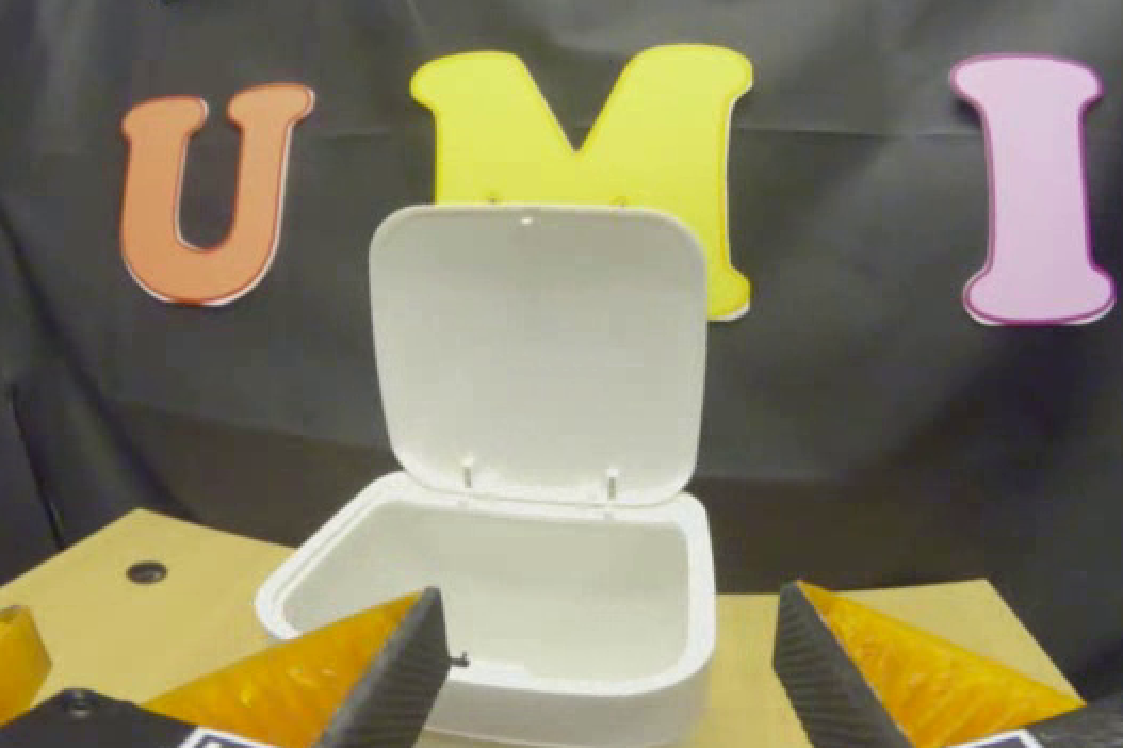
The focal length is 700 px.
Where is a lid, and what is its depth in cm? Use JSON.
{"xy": [538, 299], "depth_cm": 33.4}
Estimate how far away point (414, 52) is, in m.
0.628
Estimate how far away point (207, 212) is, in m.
0.688
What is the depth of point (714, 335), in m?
0.626
